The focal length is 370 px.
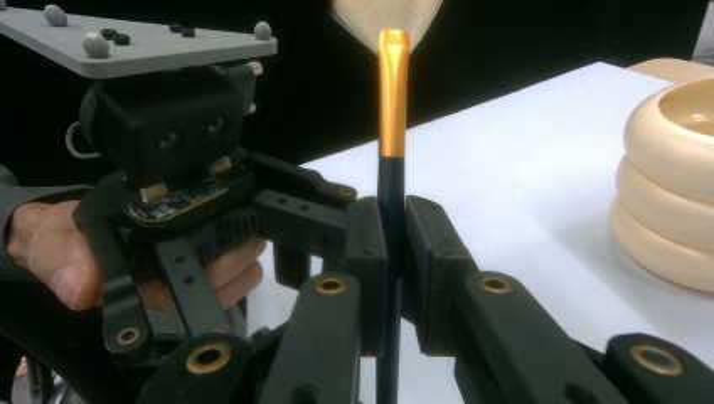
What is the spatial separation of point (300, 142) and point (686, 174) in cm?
48.7

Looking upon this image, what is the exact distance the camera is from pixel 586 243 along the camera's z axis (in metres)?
0.261

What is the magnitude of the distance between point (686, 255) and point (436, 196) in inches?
7.16

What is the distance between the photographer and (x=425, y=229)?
0.270ft

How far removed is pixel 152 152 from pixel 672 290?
0.288 m

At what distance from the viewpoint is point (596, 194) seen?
0.297 meters

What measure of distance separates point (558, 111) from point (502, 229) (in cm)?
20.3

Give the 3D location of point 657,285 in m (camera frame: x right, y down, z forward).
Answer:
(0.186, 0.052, 0.224)

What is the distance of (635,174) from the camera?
21.5cm

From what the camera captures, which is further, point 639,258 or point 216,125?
point 639,258

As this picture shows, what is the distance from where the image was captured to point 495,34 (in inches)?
22.93

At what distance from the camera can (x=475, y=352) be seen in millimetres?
62

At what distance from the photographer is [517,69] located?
64.3cm

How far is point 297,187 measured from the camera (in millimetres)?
166

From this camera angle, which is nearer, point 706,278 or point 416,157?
point 706,278

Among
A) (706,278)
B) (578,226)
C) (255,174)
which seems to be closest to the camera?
(255,174)

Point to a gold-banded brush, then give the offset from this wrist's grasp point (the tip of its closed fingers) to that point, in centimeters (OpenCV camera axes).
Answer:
[391, 127], offset (0.0, -2.5, -2.4)

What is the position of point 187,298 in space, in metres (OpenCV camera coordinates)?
(-0.051, 0.029, 0.110)
